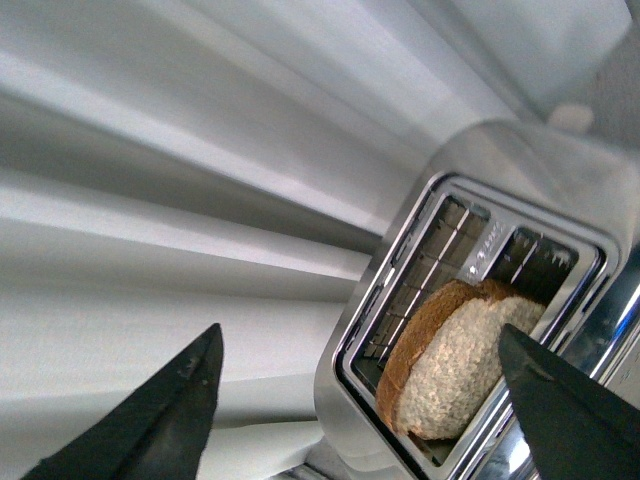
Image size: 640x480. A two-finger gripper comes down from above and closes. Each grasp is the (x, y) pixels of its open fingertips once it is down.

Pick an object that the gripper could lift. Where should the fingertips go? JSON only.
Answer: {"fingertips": [[412, 297], [519, 391]]}

